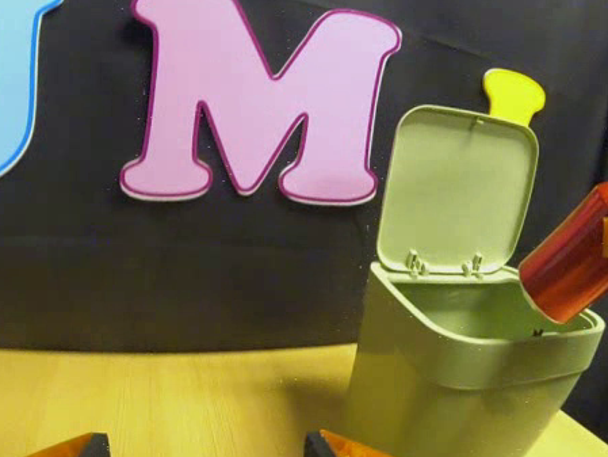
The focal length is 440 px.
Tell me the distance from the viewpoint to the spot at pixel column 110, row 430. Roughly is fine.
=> 45 centimeters.
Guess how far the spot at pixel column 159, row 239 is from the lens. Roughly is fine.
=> 54 centimeters.
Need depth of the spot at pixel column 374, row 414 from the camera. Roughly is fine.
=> 41 centimeters.
